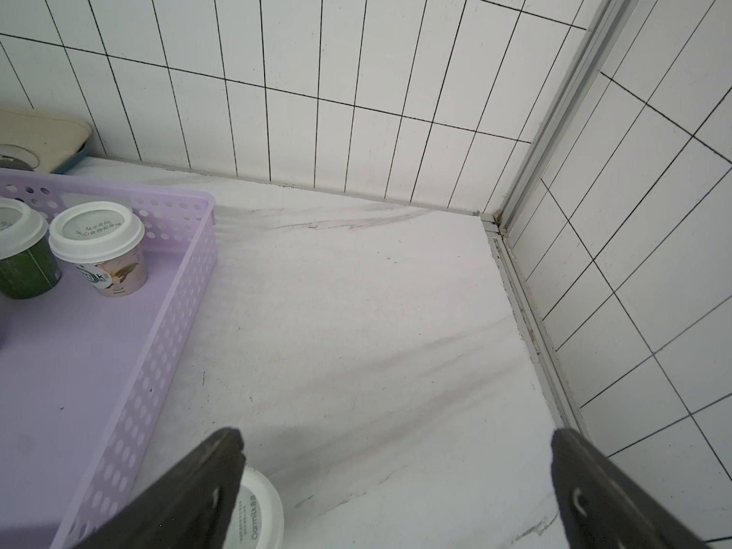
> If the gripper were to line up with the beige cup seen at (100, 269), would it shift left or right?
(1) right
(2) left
2
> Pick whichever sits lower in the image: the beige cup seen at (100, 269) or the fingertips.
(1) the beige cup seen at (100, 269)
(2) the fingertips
2
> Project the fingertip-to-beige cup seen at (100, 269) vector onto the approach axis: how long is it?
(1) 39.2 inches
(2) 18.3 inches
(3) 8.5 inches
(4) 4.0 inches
3
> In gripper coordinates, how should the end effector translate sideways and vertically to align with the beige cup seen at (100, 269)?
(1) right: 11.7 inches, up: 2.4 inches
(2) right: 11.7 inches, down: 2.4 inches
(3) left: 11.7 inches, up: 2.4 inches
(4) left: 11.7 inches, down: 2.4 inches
4
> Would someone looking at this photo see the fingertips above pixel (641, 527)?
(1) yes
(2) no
1
